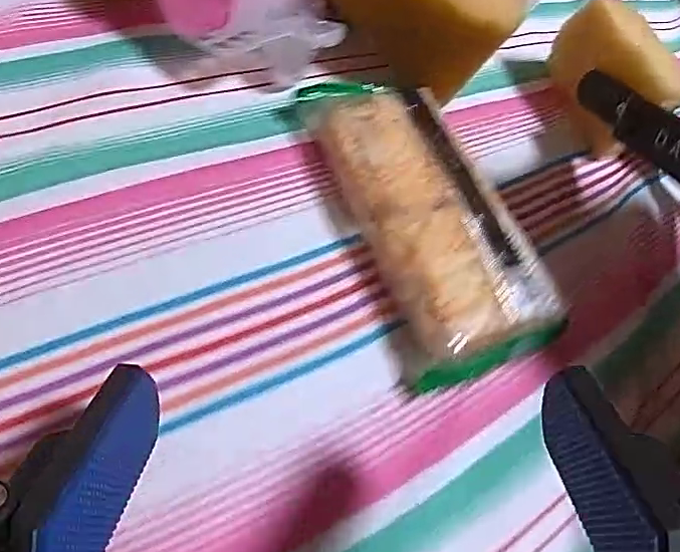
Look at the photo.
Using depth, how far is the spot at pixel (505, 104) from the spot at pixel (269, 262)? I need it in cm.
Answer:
Roughly 14.3 centimetres in a straight line.
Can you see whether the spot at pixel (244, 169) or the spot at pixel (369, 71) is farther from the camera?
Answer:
The spot at pixel (369, 71) is the more distant one.
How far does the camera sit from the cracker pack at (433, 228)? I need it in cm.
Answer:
It's 18.3 centimetres away.
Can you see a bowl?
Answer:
No.
